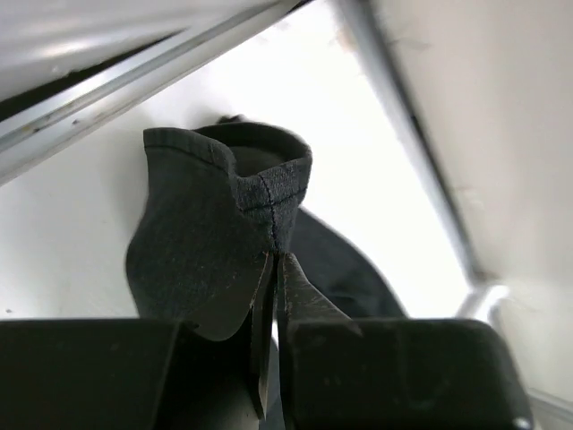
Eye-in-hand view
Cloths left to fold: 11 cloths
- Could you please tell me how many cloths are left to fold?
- 11 cloths
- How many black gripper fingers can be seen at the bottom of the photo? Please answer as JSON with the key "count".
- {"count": 2}
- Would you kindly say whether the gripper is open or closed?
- The gripper is closed.
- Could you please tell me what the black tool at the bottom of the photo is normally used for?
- Gripping and holding things
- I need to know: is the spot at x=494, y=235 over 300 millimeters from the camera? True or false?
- True
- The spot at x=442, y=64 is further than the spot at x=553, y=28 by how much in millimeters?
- 98 millimeters
